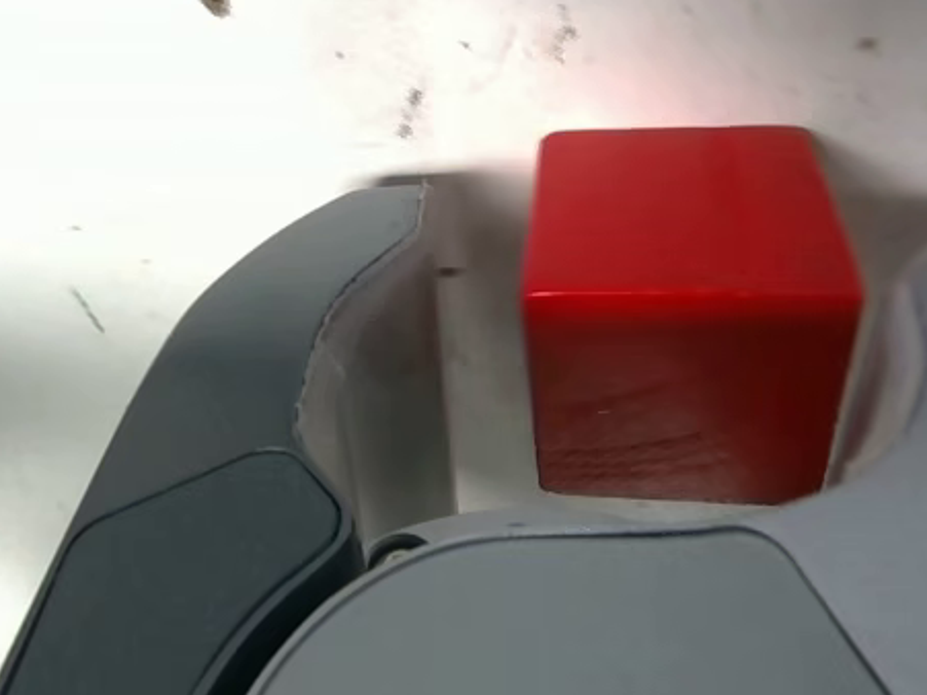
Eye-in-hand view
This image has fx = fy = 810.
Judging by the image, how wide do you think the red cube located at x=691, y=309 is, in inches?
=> 1.5 in
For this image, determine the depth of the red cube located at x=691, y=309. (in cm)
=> 9.2 cm
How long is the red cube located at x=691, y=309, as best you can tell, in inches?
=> 2.1 in
